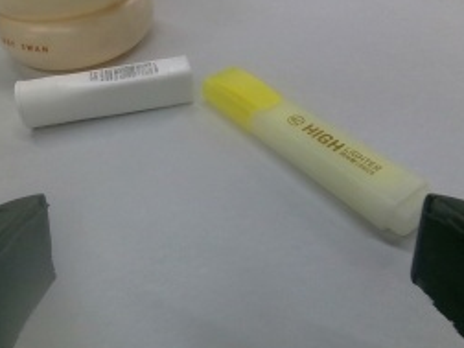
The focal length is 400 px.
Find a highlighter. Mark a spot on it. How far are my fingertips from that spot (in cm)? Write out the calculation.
Where the fingertips would meet: at (226, 206), depth ≈ 11.2 cm
Highlighter: at (374, 186), depth ≈ 14.4 cm
Ahead = object depth - fingertip depth = 14.4 - 11.2 = 3.2 cm
Right of the fingertips ≈ 5.6 cm
Down from the fingertips ≈ -0.5 cm
Straight-line distance = √(ahead² + right² + down²) = √(3.2² + 5.6² + (-0.5)²) = 6.5 cm
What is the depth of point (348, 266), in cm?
13.8
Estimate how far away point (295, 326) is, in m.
0.125
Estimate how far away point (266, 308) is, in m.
0.130
